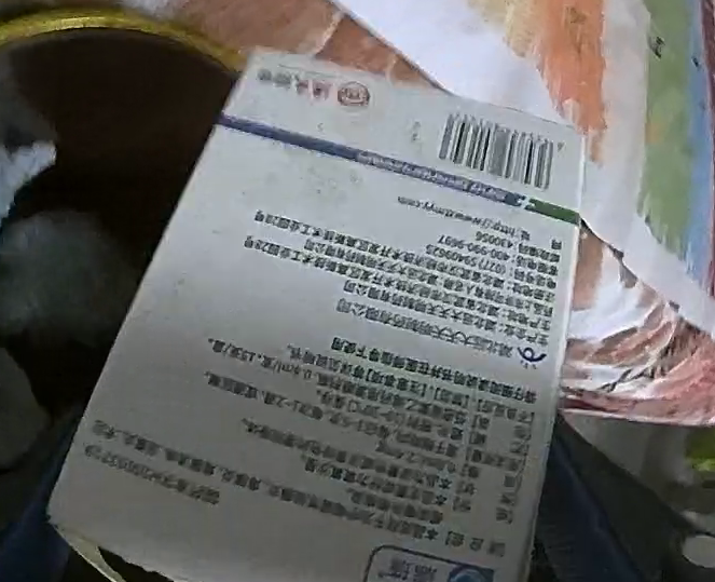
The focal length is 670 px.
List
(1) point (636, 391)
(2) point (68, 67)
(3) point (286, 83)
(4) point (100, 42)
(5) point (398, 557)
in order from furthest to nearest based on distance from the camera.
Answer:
(1) point (636, 391) > (2) point (68, 67) > (4) point (100, 42) > (3) point (286, 83) > (5) point (398, 557)

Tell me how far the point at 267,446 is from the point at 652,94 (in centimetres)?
49.6

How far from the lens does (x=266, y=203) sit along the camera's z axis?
0.113 metres

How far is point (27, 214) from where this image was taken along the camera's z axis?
0.372 meters

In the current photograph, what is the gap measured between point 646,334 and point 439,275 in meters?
0.496

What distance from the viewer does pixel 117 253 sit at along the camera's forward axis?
1.267 ft

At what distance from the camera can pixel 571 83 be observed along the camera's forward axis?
36.8 cm

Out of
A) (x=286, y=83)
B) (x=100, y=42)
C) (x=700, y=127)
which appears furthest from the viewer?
(x=700, y=127)

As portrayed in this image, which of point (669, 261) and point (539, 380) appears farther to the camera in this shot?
point (669, 261)

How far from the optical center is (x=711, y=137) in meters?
0.620

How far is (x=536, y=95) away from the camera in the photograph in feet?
1.069

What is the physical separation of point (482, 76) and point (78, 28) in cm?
18.0

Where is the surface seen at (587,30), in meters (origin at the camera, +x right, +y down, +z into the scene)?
(0.153, -0.167, 0.393)

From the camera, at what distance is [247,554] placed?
9.0 centimetres

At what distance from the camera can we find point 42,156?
34.8cm

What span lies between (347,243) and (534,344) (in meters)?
0.036

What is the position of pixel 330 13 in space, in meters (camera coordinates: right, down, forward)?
(-0.009, -0.105, 0.237)

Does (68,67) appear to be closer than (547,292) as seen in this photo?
No

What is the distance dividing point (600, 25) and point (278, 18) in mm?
277

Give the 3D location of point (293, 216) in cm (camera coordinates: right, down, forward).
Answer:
(-1.1, -1.3, 11.2)

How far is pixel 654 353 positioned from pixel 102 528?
0.580 metres

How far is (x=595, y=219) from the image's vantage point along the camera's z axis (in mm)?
404
